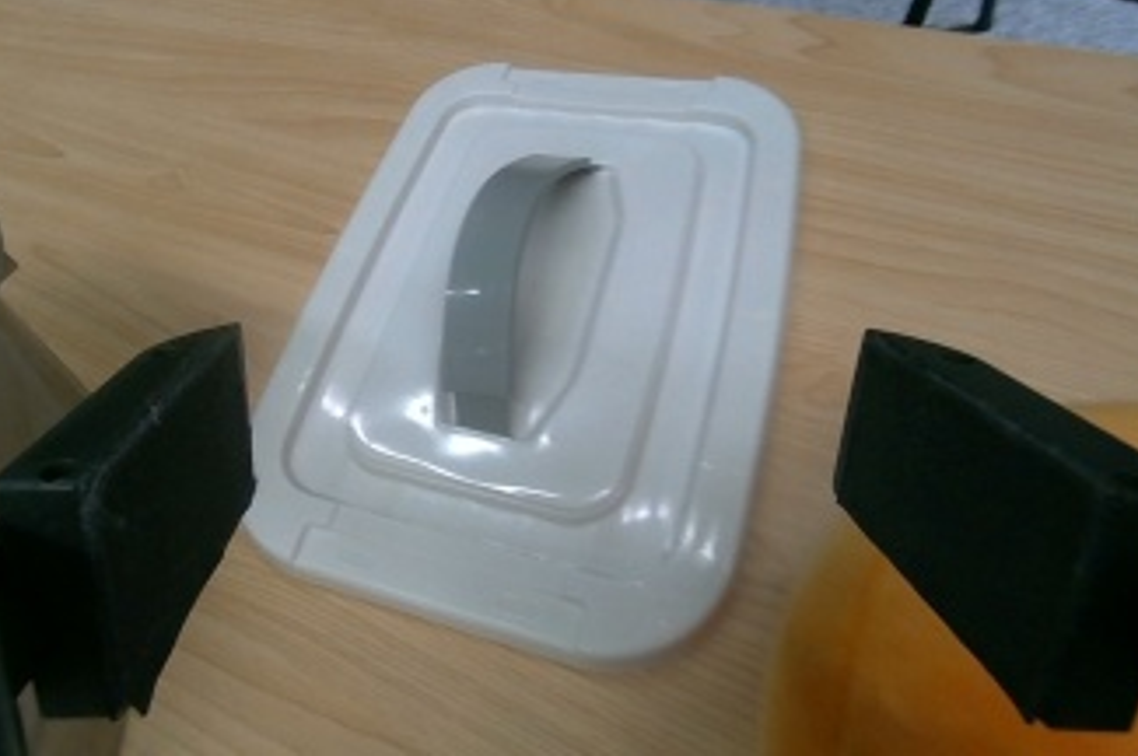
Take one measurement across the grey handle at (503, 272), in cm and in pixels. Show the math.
Real size ≈ 10.1 cm
Edge pixels: (455, 424), (540, 157)
Apparent size = √((540 − 455)² + (424 − 157)²) = 280 px
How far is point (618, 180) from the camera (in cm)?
30.5
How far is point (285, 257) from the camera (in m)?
0.327
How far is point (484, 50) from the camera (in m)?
0.377
